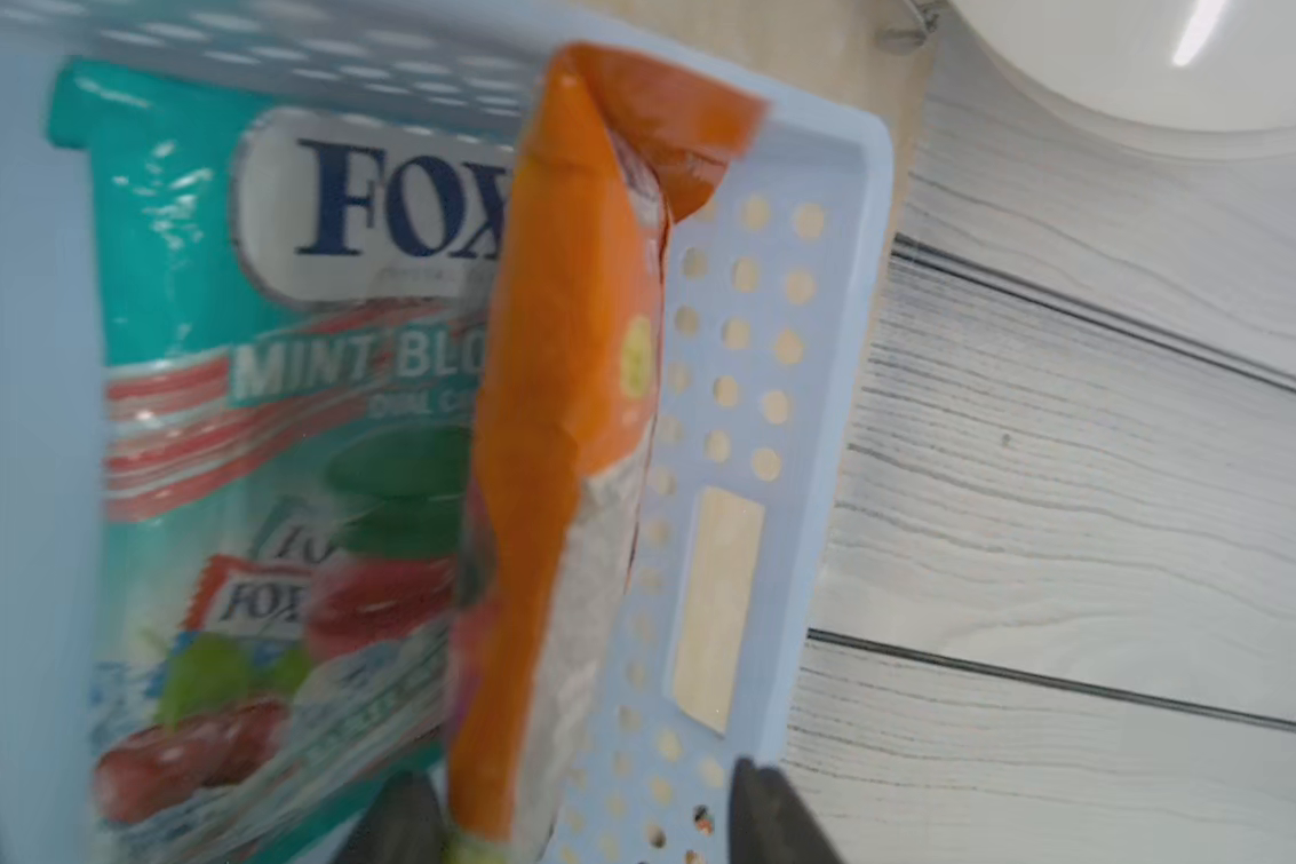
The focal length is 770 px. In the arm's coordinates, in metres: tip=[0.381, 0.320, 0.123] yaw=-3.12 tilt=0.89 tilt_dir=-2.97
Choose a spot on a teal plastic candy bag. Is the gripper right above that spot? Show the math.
Teal plastic candy bag: pixel (264, 449)
Where the gripper would land: (263, 538)
Error right in the picture ≈ 0.002 m
Error up in the picture ≈ 0.016 m
Picture right, in the arm's axes = (cos(yaw), sin(yaw)) = (cos(-3.12), sin(-3.12)) = (-1.000, -0.022)
Picture up, in the arm's axes = (-sin(yaw), cos(yaw)) = (0.022, -1.000)
Move = error right × picture right + error up × picture up = 0.002 × (-1.000, -0.022) + 0.016 × (0.022, -1.000) = (-0.002, -0.016) m
Target = tip + move = (0.381, 0.320) + (-0.002, -0.016) = (0.379, 0.304) m
Distance to move = √((-0.002)² + (-0.016)²) = 0.016 m
Lined up (within 0.02 m)? 0.016 < 0.02, so yes
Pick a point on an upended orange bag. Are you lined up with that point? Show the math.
Upended orange bag: pixel (564, 388)
Where the gripper would land: (263, 538)
Error right in the picture ≈ -0.003 m
Error up in the picture ≈ 0.049 m
Picture right, in the arm's axes = (cos(yaw), sin(yaw)) = (cos(-3.12), sin(-3.12)) = (-1.000, -0.022)
Picture up, in the arm's axes = (-sin(yaw), cos(yaw)) = (0.022, -1.000)
Move = error right × picture right + error up × picture up = -0.003 × (-1.000, -0.022) + 0.049 × (0.022, -1.000) = (0.004, -0.049) m
Target = tip + move = (0.381, 0.320) + (0.004, -0.049) = (0.385, 0.271) m
Distance to move = √(0.004² + (-0.049)²) = 0.049 m
Lined up (within 0.02 m)? 0.049 ≥ 0.02, so no
